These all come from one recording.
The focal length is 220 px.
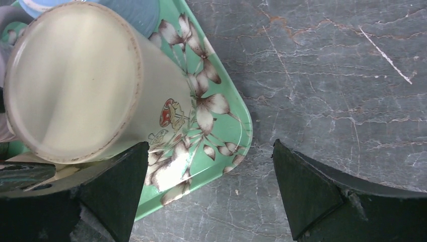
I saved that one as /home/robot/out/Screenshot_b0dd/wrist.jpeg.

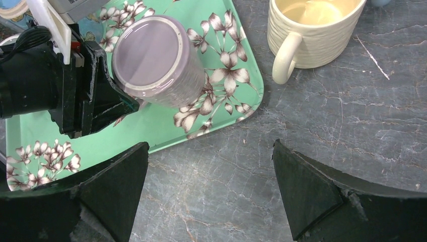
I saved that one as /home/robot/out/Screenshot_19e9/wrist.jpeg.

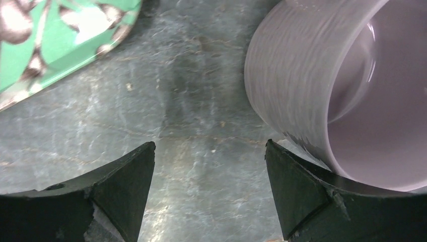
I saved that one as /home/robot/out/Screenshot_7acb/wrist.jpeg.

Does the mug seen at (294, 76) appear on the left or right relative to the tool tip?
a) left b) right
b
